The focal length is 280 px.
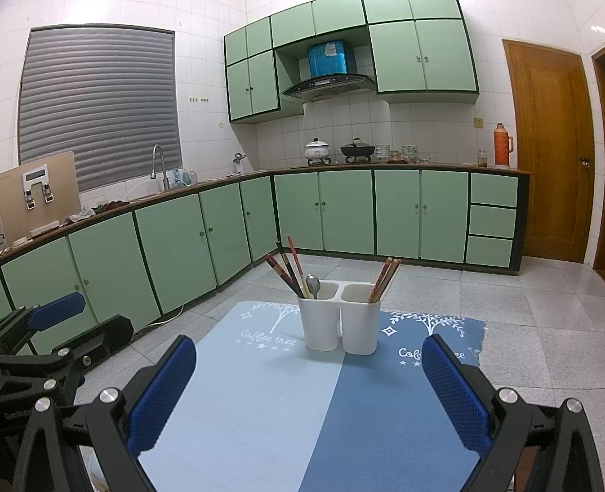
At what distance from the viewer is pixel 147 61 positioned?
5.502 feet

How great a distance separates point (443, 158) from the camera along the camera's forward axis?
2.139 metres

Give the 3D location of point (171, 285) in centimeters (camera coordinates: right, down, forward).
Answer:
(-84.6, 24.4, 163.0)

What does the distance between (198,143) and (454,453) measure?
2.707 m

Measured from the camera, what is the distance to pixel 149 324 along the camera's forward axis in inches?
59.01

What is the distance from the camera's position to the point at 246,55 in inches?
88.99

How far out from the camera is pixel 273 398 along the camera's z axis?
40.8 centimetres

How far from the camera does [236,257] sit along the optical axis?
2.135 metres

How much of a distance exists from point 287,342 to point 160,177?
2.003 meters

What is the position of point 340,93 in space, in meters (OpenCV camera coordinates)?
(0.354, -1.485, 2.376)

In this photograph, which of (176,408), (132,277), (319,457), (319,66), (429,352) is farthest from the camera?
(319,66)

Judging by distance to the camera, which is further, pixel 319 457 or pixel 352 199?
pixel 352 199

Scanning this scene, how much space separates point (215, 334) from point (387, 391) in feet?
1.312

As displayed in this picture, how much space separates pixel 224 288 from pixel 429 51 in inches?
94.74

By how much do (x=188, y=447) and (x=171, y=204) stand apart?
1.534 meters

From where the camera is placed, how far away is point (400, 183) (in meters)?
1.926

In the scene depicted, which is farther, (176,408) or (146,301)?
(146,301)

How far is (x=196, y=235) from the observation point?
1759 millimetres

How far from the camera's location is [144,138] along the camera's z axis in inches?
72.95

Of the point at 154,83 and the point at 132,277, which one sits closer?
the point at 132,277

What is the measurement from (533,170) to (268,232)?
2.519 metres

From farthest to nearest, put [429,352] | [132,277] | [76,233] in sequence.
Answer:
[132,277] > [76,233] > [429,352]

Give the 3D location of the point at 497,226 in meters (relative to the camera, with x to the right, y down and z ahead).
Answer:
(1.403, -0.159, 1.625)
